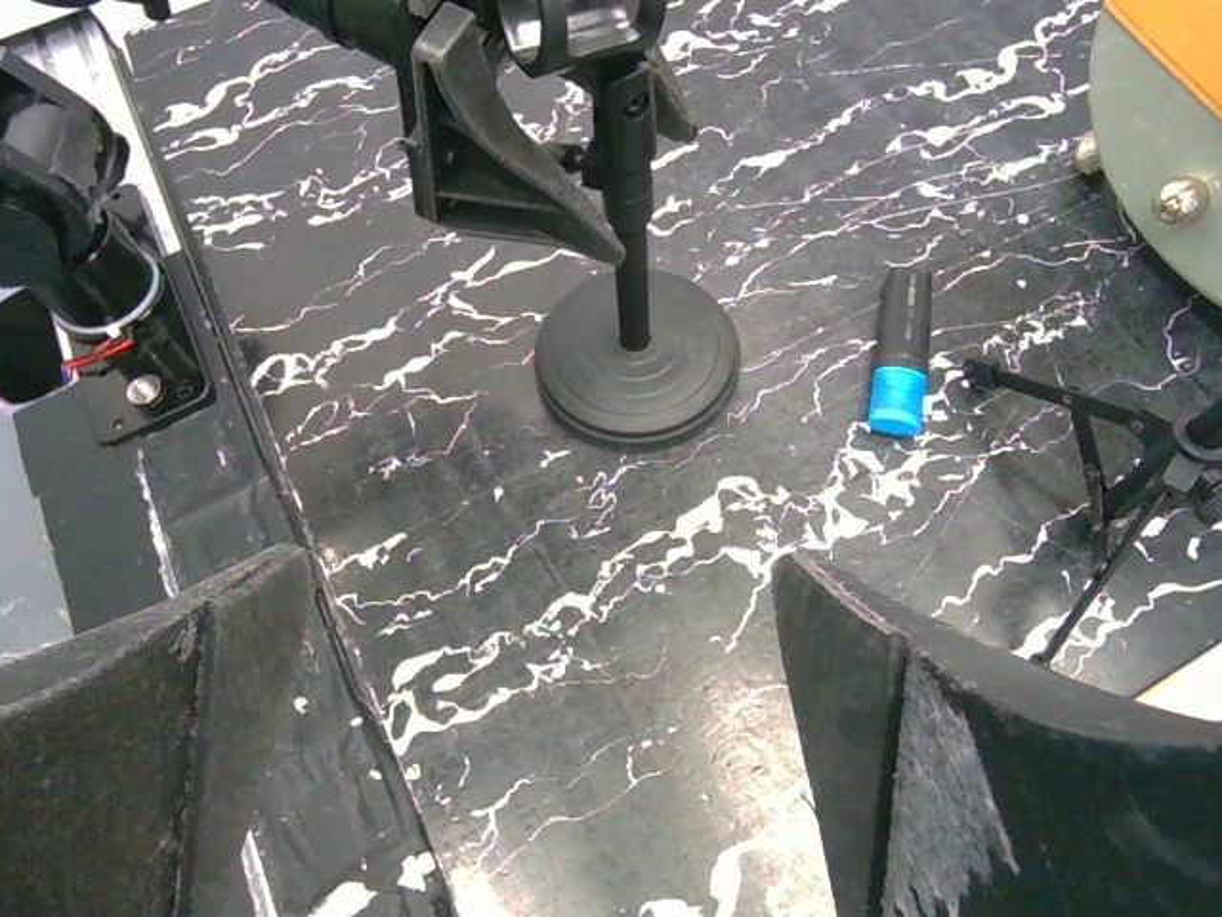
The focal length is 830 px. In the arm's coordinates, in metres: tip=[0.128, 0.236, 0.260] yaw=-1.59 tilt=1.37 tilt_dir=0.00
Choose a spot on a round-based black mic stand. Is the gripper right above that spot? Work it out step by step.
Round-based black mic stand: at (638, 335)
Going straight down, the gripper lands at: (619, 773)
Gap right in the image: about 0.020 m
Gap up in the image: about 0.208 m
Image right, in the arm's axes = (cos(yaw), sin(yaw)) = (cos(-1.59), sin(-1.59)) = (-0.019, -1.000)
Image up, in the arm's axes = (-sin(yaw), cos(yaw)) = (1.000, -0.019)
Move = gap right * image right + gap up * image up = 0.020 * (-0.019, -1.000) + 0.208 * (1.000, -0.019) = (0.208, -0.024) m
Target = tip + move = (0.128, 0.236) + (0.208, -0.024) = (0.336, 0.212) m
Distance to move = sqrt(0.208^2 + (-0.024)^2) = 0.209 m
Lined up (within 0.02 m)? 0.209 >= 0.02, so no
